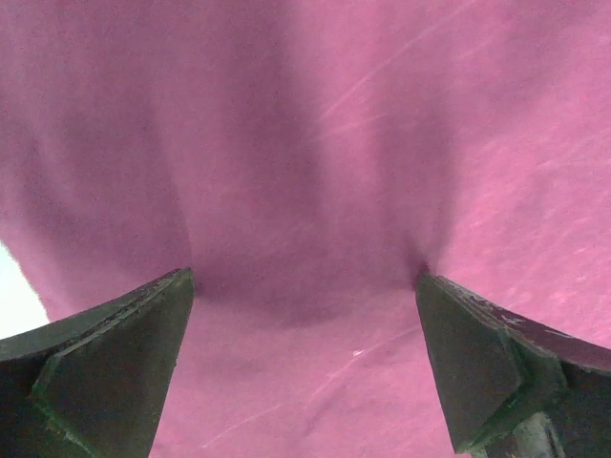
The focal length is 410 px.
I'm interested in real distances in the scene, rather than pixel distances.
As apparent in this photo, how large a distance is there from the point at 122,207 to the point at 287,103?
7.3 centimetres

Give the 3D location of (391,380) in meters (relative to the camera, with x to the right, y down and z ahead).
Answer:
(0.036, 0.063, 0.173)

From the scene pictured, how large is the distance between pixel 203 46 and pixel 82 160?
62 millimetres

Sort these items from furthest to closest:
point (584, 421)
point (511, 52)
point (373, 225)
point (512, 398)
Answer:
point (373, 225)
point (511, 52)
point (512, 398)
point (584, 421)

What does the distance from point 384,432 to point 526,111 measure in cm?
14.4

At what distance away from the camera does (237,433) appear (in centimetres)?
19.4

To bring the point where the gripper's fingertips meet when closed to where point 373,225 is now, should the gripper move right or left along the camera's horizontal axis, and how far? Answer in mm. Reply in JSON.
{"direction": "right", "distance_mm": 27}

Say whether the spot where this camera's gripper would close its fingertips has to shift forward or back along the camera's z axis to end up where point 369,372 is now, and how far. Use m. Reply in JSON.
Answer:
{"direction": "forward", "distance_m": 0.022}

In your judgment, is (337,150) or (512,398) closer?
(512,398)

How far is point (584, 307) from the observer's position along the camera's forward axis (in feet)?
0.501

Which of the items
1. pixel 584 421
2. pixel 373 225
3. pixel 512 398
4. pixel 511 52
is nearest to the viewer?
pixel 584 421

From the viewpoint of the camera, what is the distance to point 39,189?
154mm

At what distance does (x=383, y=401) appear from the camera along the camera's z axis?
0.177m

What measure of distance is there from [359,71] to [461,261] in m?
0.076

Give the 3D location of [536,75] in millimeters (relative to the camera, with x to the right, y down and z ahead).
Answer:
(70, -47, 125)

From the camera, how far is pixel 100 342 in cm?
8.9

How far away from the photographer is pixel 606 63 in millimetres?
122

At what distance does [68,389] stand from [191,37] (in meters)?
0.105

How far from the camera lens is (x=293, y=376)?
17.6 centimetres

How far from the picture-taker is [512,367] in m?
0.082

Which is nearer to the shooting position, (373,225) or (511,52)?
(511,52)

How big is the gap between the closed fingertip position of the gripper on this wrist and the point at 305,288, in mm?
11

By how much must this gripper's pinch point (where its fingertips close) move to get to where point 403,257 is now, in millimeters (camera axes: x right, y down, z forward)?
(38, -8, 1)

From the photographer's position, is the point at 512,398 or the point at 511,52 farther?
the point at 511,52

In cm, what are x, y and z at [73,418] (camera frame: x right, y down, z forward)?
(-4.5, 3.7, 7.9)

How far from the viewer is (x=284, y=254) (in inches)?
6.07

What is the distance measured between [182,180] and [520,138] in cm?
11.5
